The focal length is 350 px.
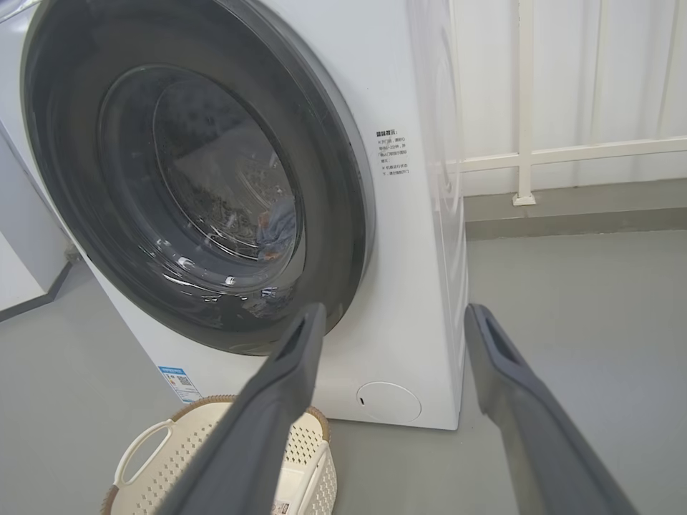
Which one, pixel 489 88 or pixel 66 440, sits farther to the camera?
pixel 489 88

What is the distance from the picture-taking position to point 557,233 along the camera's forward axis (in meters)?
1.009

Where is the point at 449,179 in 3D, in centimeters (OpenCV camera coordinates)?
(15.7, -11.3, 49.6)

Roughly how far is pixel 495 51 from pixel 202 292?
0.964m

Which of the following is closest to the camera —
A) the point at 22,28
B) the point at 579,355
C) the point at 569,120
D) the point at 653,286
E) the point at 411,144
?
the point at 411,144

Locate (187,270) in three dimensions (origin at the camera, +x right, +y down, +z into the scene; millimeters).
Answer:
(-224, 20, 532)

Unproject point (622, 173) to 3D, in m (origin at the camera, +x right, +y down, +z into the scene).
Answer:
(0.896, -0.271, 1.008)

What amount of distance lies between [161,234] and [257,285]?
167 millimetres

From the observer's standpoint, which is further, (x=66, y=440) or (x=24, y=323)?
(x=24, y=323)

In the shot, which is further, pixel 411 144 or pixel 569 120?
pixel 569 120

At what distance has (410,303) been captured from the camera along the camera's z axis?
0.421 m

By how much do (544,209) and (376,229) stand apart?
86.6 centimetres

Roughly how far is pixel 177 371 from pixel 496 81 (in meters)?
1.067

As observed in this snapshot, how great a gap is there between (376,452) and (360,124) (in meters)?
0.483

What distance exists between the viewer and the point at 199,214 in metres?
0.558

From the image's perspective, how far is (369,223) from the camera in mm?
360

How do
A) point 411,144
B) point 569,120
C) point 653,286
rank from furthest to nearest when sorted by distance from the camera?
point 569,120
point 653,286
point 411,144

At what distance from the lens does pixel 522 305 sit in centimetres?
76.8

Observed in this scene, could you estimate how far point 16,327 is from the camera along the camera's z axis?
1.376 m

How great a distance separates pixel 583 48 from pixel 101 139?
1102mm

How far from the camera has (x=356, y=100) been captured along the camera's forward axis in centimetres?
32.9

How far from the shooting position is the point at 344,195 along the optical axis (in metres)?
0.335

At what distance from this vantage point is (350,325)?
47.2 cm
